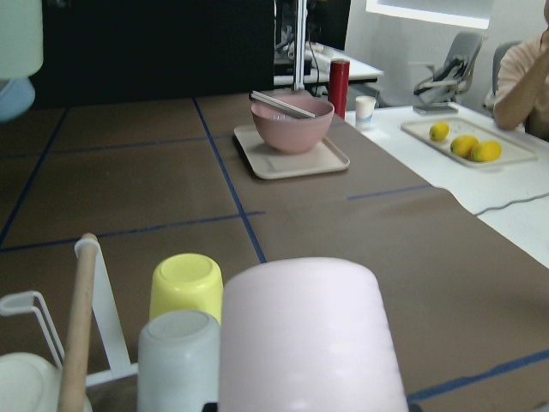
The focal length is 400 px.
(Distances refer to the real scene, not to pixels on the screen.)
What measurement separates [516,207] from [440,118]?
67.8 cm

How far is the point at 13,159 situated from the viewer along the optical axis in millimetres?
1017

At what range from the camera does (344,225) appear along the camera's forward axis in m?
0.741

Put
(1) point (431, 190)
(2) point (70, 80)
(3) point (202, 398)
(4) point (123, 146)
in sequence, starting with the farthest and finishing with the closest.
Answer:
(2) point (70, 80) → (4) point (123, 146) → (1) point (431, 190) → (3) point (202, 398)

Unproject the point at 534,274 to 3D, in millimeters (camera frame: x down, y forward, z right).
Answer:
(107, 608, 399)

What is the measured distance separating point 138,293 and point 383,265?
0.372 m

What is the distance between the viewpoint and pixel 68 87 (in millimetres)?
1272

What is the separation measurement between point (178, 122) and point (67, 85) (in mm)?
379

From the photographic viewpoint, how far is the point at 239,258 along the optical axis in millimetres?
644

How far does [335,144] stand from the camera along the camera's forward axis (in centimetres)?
113.8

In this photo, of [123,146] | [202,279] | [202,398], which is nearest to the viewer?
[202,398]

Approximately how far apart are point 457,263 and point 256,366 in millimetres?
605

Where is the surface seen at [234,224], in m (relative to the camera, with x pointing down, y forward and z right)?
(0.037, 0.739, -0.076)

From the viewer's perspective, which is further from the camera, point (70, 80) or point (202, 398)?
point (70, 80)

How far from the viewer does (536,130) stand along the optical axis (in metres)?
1.321

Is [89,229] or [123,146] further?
[123,146]

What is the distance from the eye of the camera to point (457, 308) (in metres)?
0.540

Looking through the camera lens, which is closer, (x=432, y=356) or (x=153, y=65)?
(x=432, y=356)

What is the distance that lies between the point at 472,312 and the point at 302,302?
50.9 cm

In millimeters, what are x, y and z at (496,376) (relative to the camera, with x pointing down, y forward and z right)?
(192, 442, 247)

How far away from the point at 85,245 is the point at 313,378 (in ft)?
0.826

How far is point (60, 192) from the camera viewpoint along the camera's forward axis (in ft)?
2.810

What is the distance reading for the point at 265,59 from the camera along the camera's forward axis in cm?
142.2
